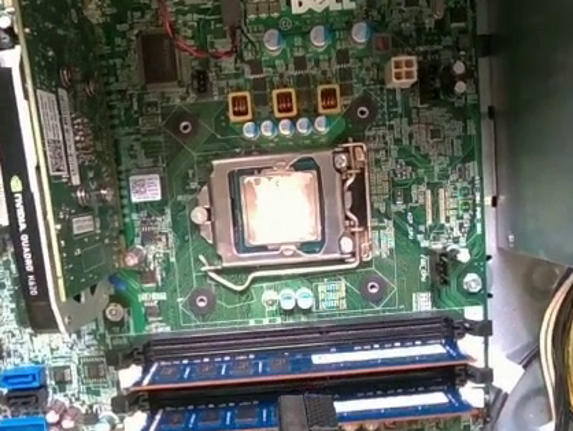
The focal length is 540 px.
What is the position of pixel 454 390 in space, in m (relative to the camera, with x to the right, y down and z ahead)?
(0.069, 0.072, 0.223)

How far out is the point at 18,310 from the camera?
231 mm

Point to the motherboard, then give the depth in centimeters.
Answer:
(288, 80), 23.1 centimeters

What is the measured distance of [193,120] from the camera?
0.230 metres

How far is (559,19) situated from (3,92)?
0.180m

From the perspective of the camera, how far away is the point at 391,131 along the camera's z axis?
234mm

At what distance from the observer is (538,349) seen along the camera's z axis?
247 mm

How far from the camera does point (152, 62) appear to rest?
22.8 centimetres

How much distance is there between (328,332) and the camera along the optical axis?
0.767 feet

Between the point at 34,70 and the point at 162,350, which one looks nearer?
the point at 34,70

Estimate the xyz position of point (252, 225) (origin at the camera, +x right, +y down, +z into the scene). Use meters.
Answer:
(-0.014, 0.005, 0.230)

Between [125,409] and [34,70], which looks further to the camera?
[125,409]

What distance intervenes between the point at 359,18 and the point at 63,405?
0.210 metres

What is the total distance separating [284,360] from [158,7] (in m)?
0.155

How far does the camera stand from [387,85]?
0.754ft

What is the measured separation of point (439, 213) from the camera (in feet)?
0.779

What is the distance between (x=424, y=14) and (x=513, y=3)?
0.111 ft
